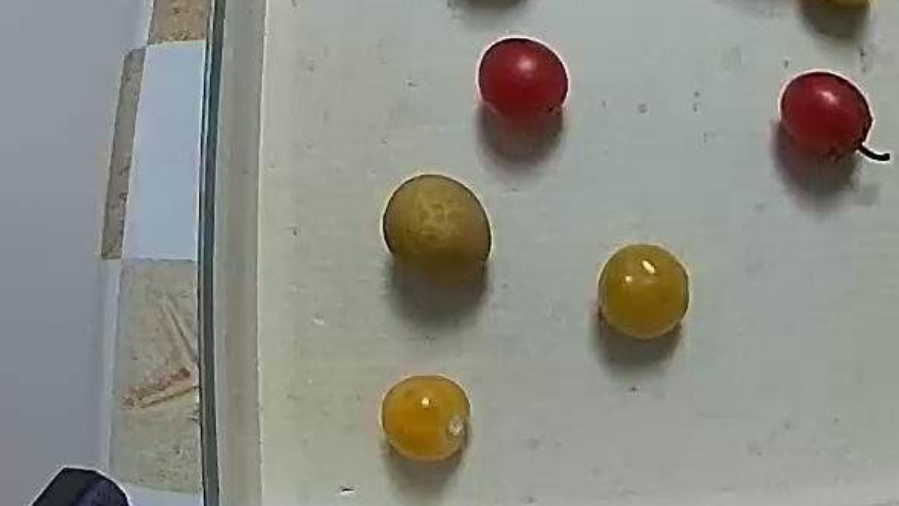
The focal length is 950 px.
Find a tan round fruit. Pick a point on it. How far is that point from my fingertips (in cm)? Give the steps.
Where the fingertips would meet: pixel (517, 451), depth ≈ 13.1 cm
Tan round fruit: pixel (437, 227), depth ≈ 22.7 cm
Forward = object depth - fingertip depth = 22.7 - 13.1 = 9.6 cm
Right of the fingertips ≈ -2.0 cm
Down from the fingertips ≈ -2.9 cm
Distance = sqrt(forward^2 + right^2 + down^2) = sqrt(9.6^2 + (-2.0)^2 + (-2.9)^2) = 10.2 cm
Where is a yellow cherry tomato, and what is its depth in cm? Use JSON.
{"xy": [420, 407], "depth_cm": 22.7}
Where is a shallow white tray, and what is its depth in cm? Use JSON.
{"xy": [863, 345], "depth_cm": 23.7}
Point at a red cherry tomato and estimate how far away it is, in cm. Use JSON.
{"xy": [523, 82], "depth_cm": 24.0}
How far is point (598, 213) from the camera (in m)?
0.25
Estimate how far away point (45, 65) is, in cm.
92.3
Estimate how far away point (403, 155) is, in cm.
25.6
